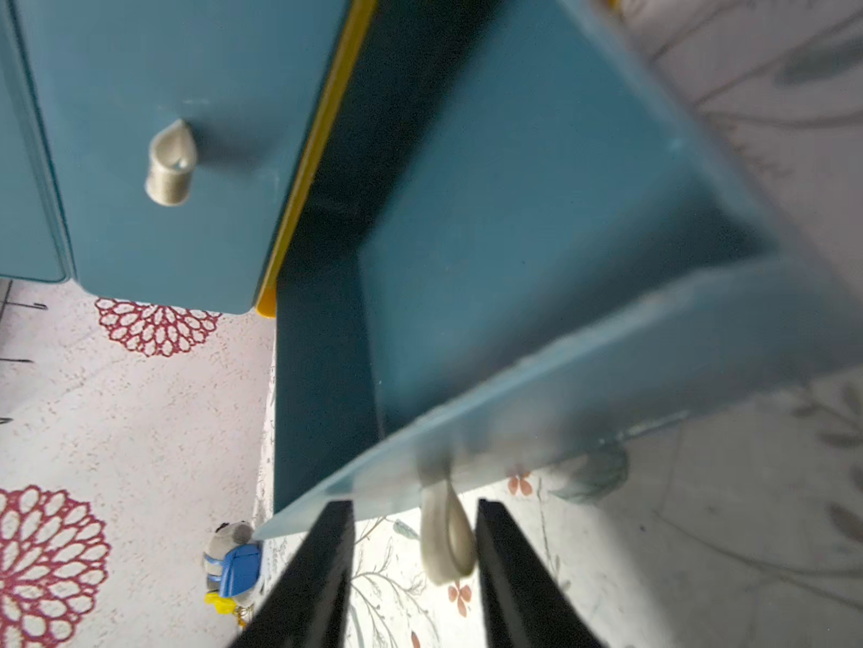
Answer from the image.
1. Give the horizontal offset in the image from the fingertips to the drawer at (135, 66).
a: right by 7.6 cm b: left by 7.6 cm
b
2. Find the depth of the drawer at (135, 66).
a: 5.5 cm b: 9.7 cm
b
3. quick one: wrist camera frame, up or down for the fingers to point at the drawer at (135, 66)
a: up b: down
a
